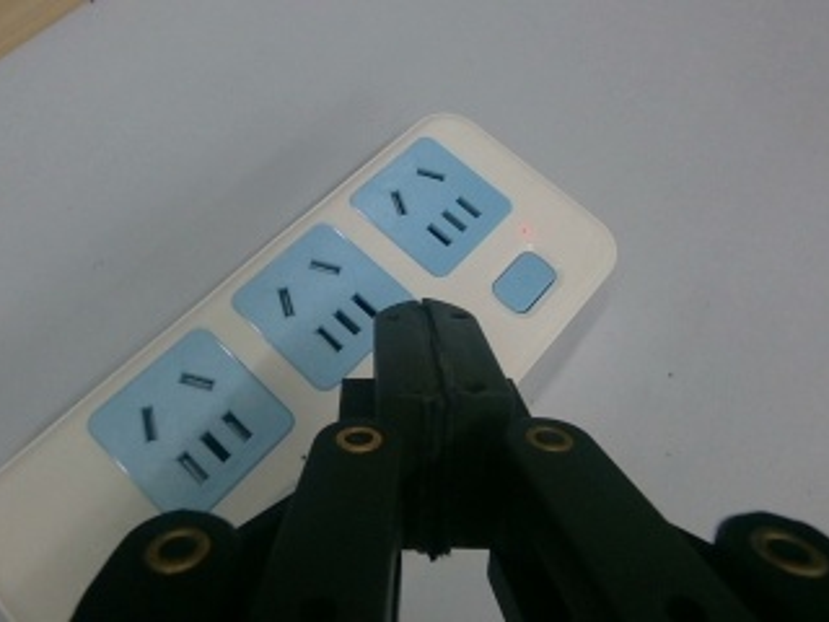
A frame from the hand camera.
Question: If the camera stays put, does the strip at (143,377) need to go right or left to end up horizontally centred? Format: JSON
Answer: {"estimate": "right"}

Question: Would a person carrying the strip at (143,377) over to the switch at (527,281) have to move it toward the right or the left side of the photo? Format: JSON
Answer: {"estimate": "right"}

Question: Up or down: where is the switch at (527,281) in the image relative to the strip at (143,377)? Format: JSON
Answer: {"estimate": "up"}

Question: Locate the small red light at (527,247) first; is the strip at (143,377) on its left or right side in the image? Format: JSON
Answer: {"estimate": "left"}

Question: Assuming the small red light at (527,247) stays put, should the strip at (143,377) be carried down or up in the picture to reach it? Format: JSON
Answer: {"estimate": "up"}

